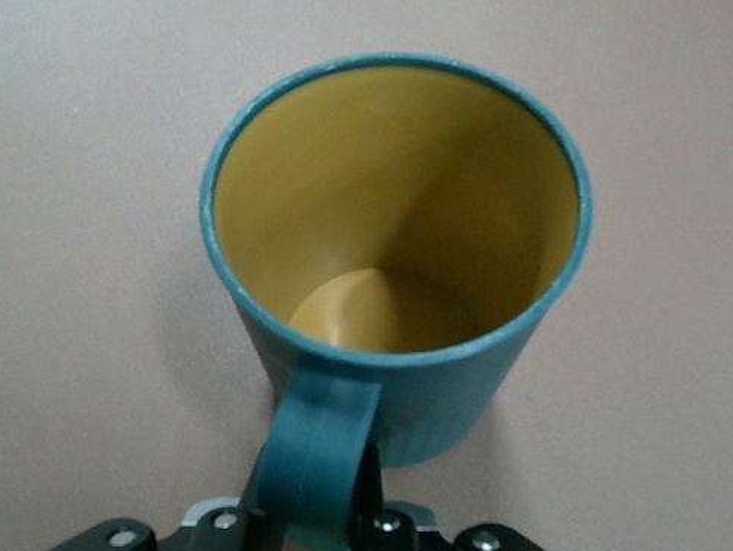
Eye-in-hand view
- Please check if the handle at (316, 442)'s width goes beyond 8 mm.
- Yes
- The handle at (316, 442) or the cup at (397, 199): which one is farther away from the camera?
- The cup lies farther out.
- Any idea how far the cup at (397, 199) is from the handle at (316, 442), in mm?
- About 93 mm.
